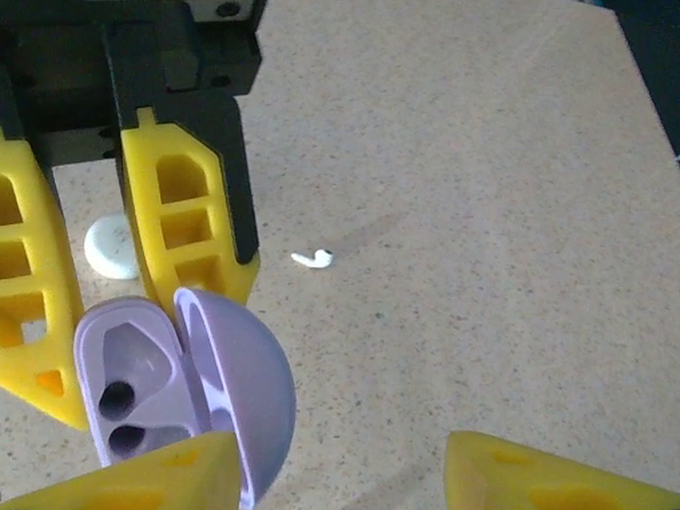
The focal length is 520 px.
Relative to the camera, the small white disc at 112,243 sits at a depth of 35.5 centimeters.
The actual distance between the spot at 270,174 and the spot at 500,345 is close to 24.1 centimeters.
The white earbud at 315,261 sits 41.4 centimeters from the camera.
In this image, the depth of the spot at 102,40 is roughly 11.0 centimeters.
